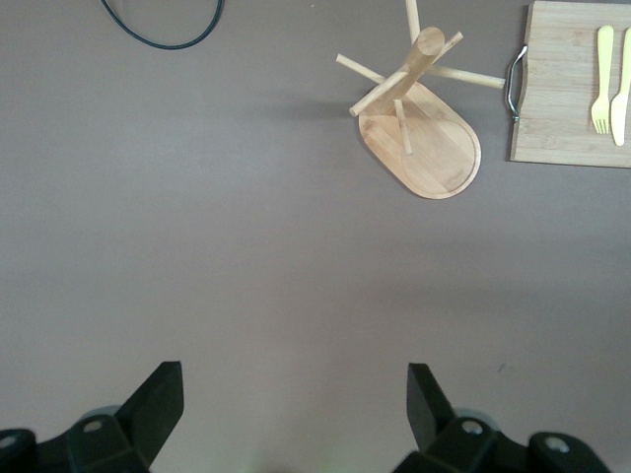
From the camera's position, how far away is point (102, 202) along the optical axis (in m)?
0.653

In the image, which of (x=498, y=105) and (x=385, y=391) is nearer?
(x=498, y=105)

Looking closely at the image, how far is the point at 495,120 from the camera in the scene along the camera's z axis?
2.023ft

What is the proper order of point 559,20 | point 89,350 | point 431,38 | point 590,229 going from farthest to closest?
point 89,350
point 590,229
point 559,20
point 431,38

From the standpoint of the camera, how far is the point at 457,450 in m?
0.094

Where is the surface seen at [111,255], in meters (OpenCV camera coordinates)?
(-0.362, 0.026, 0.664)

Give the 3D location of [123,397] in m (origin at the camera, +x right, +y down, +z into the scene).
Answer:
(-0.360, 0.290, 0.700)

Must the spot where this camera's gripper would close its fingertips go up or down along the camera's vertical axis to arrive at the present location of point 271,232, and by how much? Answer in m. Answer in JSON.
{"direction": "up", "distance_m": 0.077}

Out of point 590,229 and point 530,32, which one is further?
point 590,229

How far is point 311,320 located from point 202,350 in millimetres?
203

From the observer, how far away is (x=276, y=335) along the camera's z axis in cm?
67.5

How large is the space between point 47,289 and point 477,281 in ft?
2.479

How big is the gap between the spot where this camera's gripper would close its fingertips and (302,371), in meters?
0.547

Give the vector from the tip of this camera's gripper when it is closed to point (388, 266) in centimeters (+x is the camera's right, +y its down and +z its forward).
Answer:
(13.0, -1.8, 48.9)

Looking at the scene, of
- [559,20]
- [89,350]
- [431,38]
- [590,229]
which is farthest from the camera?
[89,350]

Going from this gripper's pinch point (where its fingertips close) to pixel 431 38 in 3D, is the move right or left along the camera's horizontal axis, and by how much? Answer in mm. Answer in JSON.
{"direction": "right", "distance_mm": 110}

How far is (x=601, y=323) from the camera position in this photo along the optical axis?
0.655 meters

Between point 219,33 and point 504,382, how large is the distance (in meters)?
0.767

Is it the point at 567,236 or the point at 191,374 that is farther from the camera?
the point at 191,374

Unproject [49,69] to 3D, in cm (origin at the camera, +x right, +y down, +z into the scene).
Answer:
(-44.4, -28.3, 62.6)

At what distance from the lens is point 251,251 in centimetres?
65.6

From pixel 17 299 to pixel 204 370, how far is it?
35.9 cm

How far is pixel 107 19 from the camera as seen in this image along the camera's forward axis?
0.613 meters

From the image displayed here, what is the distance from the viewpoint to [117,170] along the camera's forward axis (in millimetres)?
645

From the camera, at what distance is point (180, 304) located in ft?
2.207

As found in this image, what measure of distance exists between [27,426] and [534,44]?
110.2cm

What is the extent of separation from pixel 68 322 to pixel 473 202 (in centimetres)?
74.2
